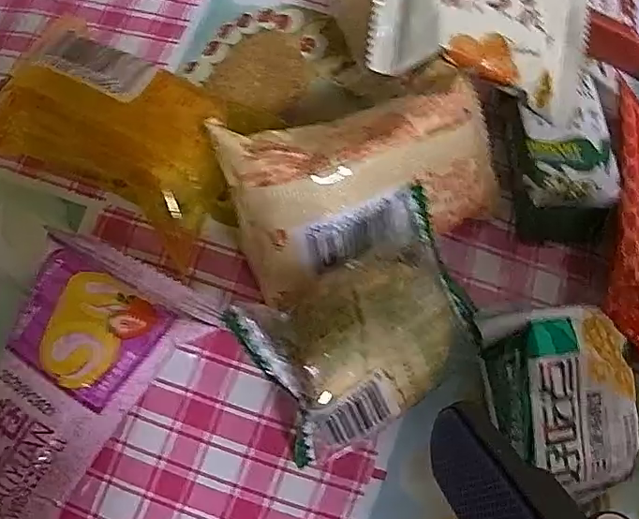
**Question:** Who is nearer to the camera, the pink roll-cake packet located at x=54, y=394 or the beige biscuit packet located at x=356, y=169?
**Answer:** The pink roll-cake packet.

**Question:** Who is nearer to the camera, the green-edged cracker packet located at x=364, y=336 or point x=289, y=48?
**Answer:** The green-edged cracker packet located at x=364, y=336.

**Question:** Under 11 cm from the camera, the green-white packet located at x=572, y=402? Yes or no?
**Answer:** No.

**Question:** How far does the camera sit from point x=319, y=445 (centimetres)?
**Answer:** 17.5 cm.

**Question:** depth from camera for the orange packet located at x=92, y=121
(in centimetres)
**Answer:** 16.9 cm.

